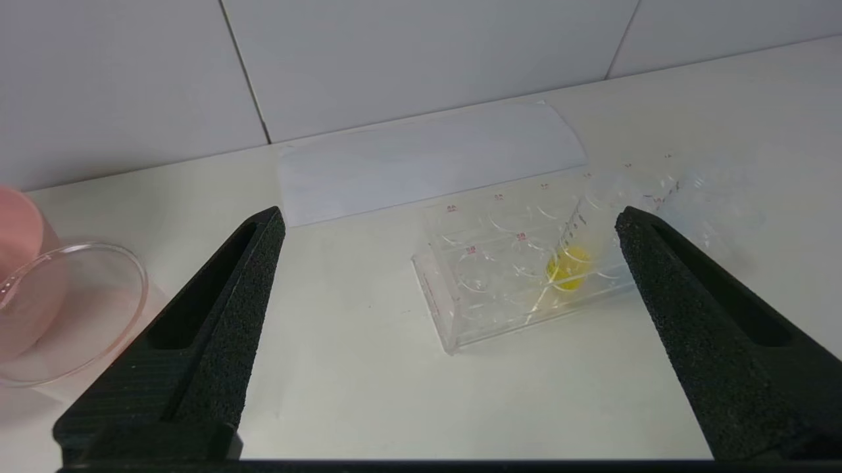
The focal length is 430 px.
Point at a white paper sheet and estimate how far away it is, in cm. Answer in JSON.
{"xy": [364, 171], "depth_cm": 40.9}
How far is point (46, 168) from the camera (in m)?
0.382
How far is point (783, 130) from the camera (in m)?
0.467
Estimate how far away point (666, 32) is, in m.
0.483
